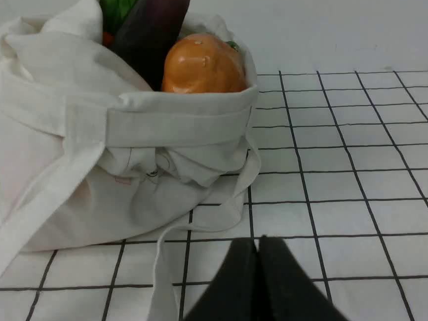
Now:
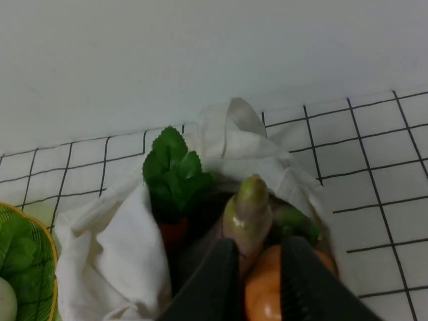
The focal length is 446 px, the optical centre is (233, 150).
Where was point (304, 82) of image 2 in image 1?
[243, 42]
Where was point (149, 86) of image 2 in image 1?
hidden
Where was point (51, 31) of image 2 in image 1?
out of view
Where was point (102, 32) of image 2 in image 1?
out of view
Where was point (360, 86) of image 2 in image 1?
[288, 58]
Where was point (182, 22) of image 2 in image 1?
out of view
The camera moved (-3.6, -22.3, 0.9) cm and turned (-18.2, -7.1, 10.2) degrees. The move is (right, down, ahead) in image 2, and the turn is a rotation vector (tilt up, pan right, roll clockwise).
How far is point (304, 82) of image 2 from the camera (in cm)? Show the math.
Same point in image 1: (243, 42)
Lens distortion: small
Without the rotation = (243, 42) rotated by (18.2, 7.1, -10.2) degrees = (268, -133)
Disparity in y = -133 − 82 = -215 px
Pixels from centre = -133 − 150 = -283 px
Depth = (focal length × move down − pixels from centre × move ahead) ÷ disparity = (446 × (-22.3) − (-283) × 0.9) ÷ (-215) = (-9945.8 − (-254.7)) ÷ (-215) = -9691.1 ÷ (-215) = 45.1 cm
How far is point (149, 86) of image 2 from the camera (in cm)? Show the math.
Same point in image 1: hidden, so can't triangulate
Estimated depth ≈ 44.5 cm
